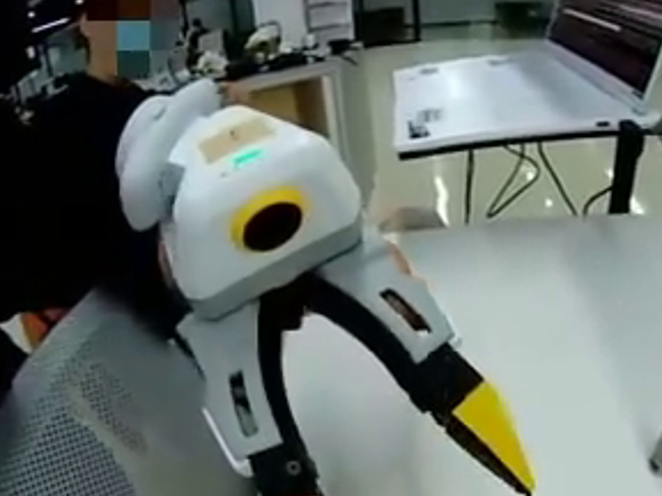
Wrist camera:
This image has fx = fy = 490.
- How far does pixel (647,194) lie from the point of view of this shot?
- ~84.8 inches
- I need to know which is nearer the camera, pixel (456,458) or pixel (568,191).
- pixel (456,458)
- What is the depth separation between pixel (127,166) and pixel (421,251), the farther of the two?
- ~14.3 inches
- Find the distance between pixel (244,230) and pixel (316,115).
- ~83.8 inches
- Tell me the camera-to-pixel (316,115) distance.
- ~86.7 inches
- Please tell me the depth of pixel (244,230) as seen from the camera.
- ~6.4 inches
